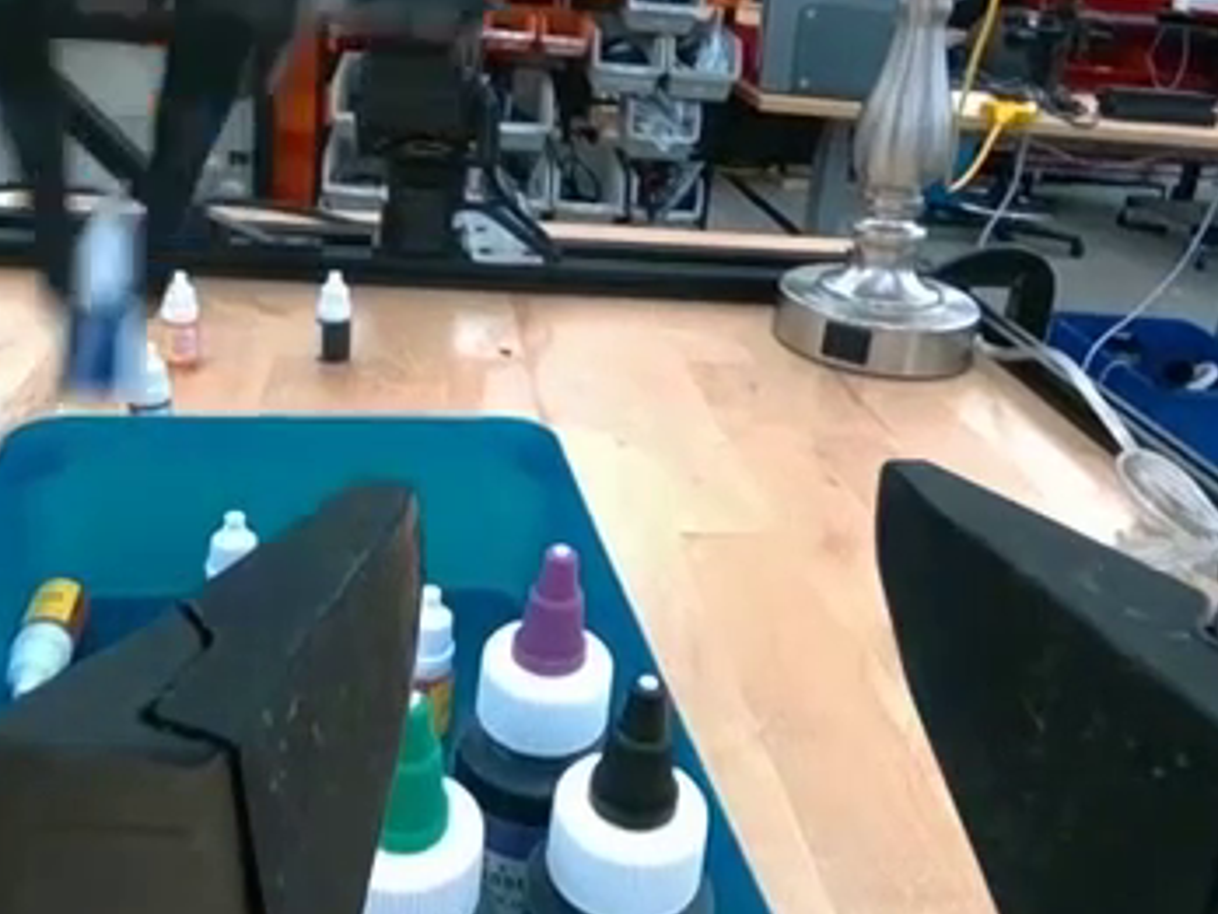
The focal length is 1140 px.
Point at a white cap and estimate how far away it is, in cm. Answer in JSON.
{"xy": [621, 870], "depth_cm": 18.9}
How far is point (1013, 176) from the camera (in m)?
2.711
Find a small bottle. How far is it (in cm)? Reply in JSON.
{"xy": [61, 590], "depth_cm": 36.9}
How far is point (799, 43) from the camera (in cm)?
221.5
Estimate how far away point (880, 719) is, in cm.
37.7
